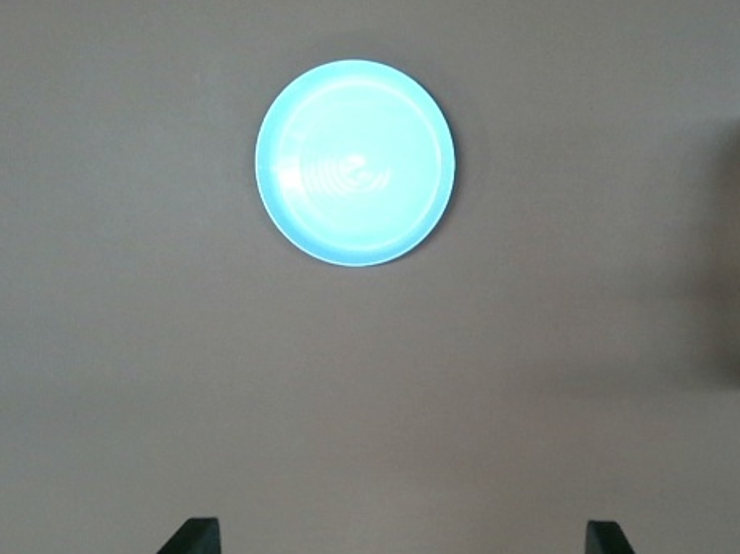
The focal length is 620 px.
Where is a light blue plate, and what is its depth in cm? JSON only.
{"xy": [352, 147], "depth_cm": 57.7}
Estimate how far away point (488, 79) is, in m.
0.57
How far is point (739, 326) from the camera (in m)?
0.59
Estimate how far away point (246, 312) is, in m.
0.61
